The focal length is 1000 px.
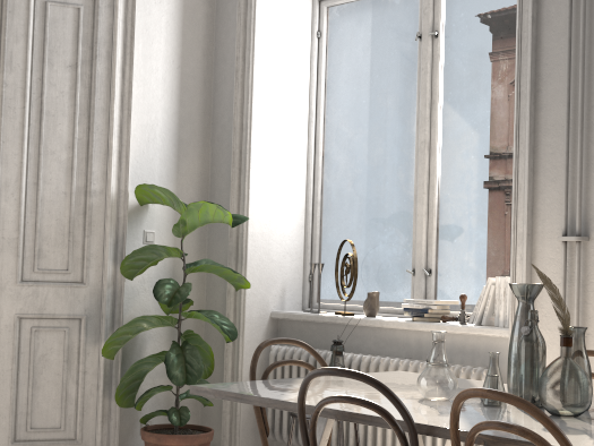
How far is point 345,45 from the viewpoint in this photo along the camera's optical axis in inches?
237

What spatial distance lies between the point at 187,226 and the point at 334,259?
3.31 feet

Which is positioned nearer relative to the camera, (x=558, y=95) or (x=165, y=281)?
(x=558, y=95)

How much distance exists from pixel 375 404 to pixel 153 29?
3.61 meters

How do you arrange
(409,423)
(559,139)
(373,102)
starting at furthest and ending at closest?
(373,102), (559,139), (409,423)

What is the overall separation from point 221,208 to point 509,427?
3.07 m

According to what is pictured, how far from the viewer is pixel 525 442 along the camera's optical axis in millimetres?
2458

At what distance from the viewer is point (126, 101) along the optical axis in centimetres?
561

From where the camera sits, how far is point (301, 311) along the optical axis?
5.91 meters

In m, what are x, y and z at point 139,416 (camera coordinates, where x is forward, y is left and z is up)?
(5.68, 0.89, -1.09)

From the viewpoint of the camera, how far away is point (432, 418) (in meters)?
2.80

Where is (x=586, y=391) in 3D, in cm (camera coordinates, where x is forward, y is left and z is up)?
(289, -83, -48)

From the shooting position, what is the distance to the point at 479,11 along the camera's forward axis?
5.33 meters

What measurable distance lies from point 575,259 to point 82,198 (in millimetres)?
2704

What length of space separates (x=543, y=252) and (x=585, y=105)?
66 cm

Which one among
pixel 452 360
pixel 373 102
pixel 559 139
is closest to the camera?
pixel 559 139

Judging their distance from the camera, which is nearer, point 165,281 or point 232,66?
point 165,281

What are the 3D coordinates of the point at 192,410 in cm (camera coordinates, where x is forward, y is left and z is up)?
(594, 62, -111)

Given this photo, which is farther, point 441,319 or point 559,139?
point 441,319

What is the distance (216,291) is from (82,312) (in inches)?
33.1

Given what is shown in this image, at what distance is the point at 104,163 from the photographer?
5.55 meters

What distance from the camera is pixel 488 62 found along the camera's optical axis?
527 centimetres

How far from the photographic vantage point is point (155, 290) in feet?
17.0
